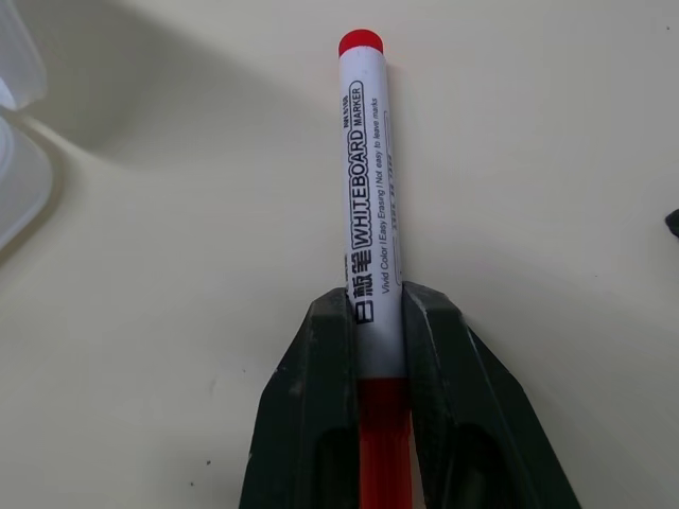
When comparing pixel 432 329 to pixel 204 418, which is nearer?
pixel 432 329

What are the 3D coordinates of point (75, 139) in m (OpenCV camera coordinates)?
(-0.082, -0.037, 0.130)

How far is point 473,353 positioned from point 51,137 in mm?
139

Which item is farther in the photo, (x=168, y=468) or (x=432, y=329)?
(x=168, y=468)

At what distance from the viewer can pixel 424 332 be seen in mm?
74

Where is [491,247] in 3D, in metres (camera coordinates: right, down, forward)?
(0.044, -0.003, 0.116)

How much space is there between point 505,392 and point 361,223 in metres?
0.048

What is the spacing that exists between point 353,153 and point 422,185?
29 mm

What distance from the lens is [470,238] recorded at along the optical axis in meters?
0.117

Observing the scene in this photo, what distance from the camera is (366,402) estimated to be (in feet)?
0.276

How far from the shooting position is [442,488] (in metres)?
0.065

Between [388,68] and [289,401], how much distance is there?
0.362 feet

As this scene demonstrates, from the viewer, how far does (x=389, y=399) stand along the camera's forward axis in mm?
84

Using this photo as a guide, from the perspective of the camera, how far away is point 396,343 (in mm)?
88

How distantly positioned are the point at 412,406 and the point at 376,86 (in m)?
0.078

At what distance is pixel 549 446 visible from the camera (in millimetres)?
59

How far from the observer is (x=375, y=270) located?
0.092 m

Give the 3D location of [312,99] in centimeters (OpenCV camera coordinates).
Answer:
(-0.7, -4.9, 13.0)

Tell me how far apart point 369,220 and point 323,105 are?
52 mm

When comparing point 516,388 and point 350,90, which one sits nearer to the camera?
point 516,388

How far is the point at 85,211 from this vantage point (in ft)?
0.407
